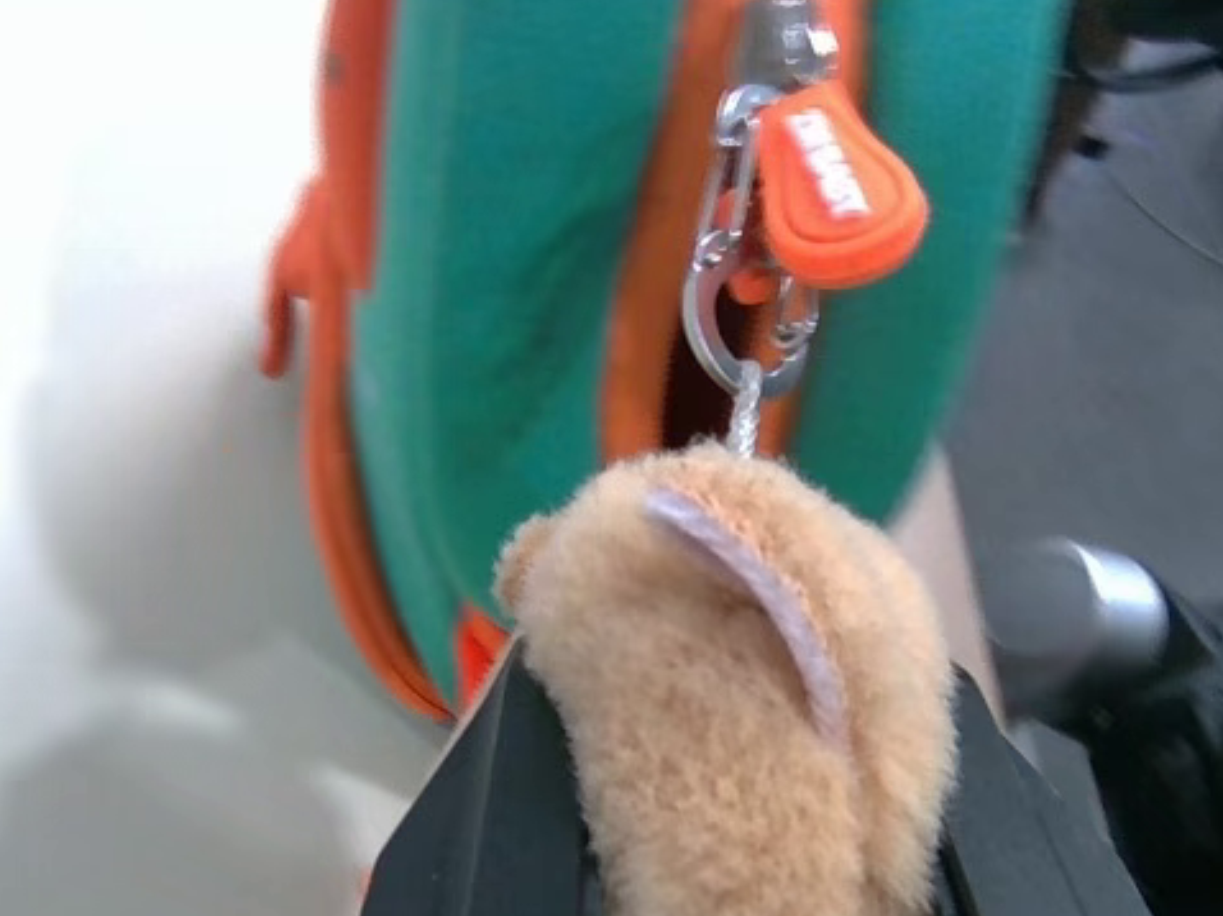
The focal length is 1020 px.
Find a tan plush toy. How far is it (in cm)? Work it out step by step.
Pixel: (735, 651)
Edge pixels: (600, 872), (949, 782)
Size in pixels = sqrt((949 - 600)^2 + (872 - 782)^2) = 360 px
True size ≈ 2.3 cm
Distance = focal length * true size / size in pixels = 1020 * 2.3 / 360 = 6.5 cm
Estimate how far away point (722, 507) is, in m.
0.07
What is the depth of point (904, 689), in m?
0.06
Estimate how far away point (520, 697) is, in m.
0.07
